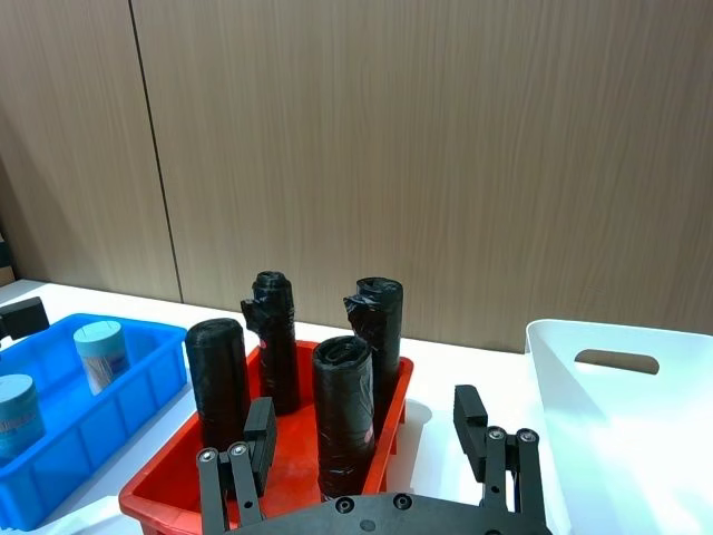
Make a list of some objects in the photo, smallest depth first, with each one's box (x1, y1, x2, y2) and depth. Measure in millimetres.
black plastic roll: [313, 335, 374, 499]; 298 mm
black plastic roll: [185, 319, 251, 451]; 336 mm
red plastic bin: [119, 341, 413, 535]; 346 mm
blue plastic bin: [0, 314, 186, 531]; 396 mm
black plastic roll: [344, 278, 403, 436]; 409 mm
white plastic bin: [526, 320, 713, 535]; 433 mm
black plastic roll: [241, 271, 300, 415]; 443 mm
jar with blue lid: [74, 321, 129, 395]; 492 mm

